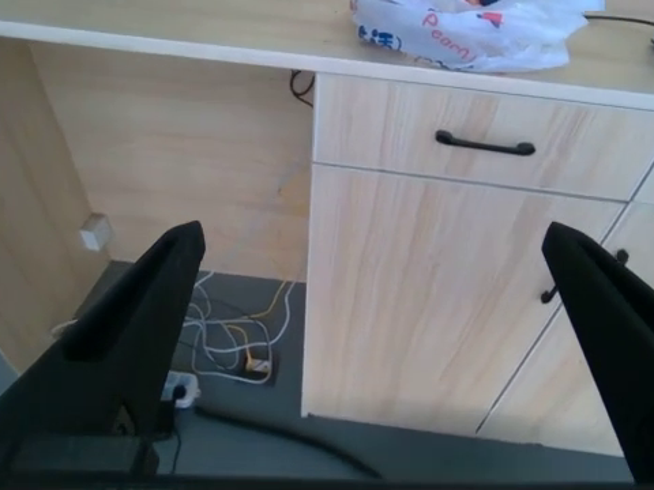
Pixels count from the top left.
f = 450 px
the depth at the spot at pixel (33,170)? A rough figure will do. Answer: 110 centimetres
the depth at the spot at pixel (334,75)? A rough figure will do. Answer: 54 centimetres
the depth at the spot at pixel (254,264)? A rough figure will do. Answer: 143 centimetres
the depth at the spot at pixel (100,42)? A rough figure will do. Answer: 55 centimetres
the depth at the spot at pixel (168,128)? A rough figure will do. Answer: 114 centimetres
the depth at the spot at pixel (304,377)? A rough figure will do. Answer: 100 centimetres
